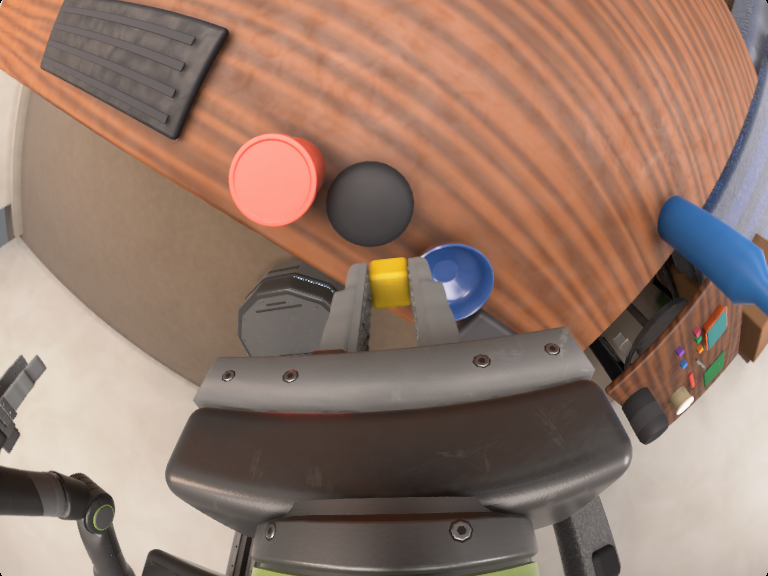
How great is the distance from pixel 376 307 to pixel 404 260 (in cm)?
3.1

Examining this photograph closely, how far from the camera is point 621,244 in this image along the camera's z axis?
35.2 centimetres

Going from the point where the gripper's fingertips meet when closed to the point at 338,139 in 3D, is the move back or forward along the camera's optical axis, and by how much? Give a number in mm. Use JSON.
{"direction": "forward", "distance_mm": 133}

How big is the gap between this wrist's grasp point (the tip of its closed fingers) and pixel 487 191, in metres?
0.23

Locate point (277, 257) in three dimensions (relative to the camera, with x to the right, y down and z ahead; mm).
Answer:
(-460, -132, 1184)

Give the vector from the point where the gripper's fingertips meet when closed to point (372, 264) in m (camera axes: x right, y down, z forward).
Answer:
(-0.010, -0.006, -0.002)

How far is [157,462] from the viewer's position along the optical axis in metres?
1.11

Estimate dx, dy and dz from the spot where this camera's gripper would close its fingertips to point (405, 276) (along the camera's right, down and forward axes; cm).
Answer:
(0.8, 0.1, -1.4)

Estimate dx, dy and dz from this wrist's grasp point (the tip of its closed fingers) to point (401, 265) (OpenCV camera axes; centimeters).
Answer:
(0.6, -0.5, -0.8)

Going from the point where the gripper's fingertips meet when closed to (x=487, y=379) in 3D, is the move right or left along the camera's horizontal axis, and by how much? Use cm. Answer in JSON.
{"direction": "right", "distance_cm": 2.2}

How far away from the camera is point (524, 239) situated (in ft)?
1.17

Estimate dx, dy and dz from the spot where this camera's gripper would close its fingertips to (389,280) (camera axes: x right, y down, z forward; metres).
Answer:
(0.000, 0.003, -0.014)

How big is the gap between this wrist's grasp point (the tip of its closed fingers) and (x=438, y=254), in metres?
0.21

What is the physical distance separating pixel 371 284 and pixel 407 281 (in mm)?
19

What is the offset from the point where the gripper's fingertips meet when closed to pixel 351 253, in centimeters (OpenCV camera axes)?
(-4.5, -3.8, 20.7)

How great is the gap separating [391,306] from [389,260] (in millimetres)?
26

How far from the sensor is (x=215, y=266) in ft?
3.95

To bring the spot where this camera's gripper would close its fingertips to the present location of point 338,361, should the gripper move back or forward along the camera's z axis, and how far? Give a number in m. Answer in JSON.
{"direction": "back", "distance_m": 0.088}

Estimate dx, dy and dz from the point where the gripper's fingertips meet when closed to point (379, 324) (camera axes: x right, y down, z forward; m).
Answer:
(-0.024, 0.181, 1.199)

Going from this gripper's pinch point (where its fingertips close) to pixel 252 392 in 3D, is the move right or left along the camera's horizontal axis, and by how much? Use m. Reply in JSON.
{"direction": "left", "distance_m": 0.038}
